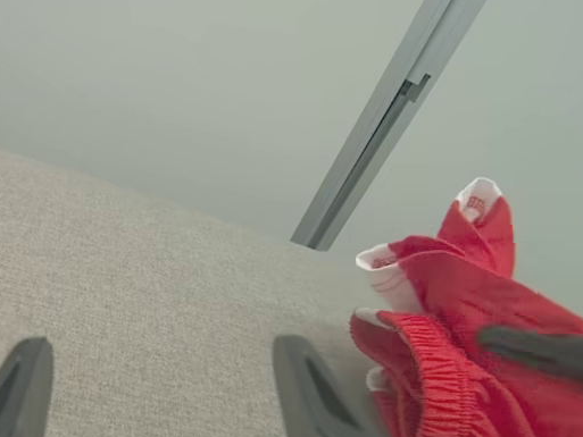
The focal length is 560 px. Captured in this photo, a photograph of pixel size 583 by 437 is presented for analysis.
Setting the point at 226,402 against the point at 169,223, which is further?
the point at 169,223

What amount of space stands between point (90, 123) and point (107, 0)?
13.5 cm

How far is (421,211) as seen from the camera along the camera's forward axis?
850 millimetres

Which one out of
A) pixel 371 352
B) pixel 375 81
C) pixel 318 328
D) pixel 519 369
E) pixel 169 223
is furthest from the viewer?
pixel 375 81

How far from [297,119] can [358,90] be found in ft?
0.266

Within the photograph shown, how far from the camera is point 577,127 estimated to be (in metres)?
0.844

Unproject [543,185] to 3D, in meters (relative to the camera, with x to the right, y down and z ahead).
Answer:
(0.342, -0.040, 0.872)

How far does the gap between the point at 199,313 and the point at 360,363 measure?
0.101m

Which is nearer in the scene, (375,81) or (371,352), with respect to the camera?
(371,352)

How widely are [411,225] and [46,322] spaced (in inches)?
26.92

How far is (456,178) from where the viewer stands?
2.746 ft

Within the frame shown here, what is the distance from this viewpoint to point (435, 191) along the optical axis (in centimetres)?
84.1

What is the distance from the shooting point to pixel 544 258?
925 mm

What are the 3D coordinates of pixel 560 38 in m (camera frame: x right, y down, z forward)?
(0.319, -0.213, 0.791)

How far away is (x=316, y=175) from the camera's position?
781 mm

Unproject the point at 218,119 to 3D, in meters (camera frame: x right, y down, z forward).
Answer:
(-0.091, -0.121, 0.714)

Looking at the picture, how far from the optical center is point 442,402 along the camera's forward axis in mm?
231

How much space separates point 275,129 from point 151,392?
0.547 m

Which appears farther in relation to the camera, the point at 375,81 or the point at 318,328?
the point at 375,81

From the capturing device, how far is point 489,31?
0.769 metres

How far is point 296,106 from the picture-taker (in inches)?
28.95

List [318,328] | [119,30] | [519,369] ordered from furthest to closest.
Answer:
[119,30], [318,328], [519,369]

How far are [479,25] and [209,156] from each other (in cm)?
35.4
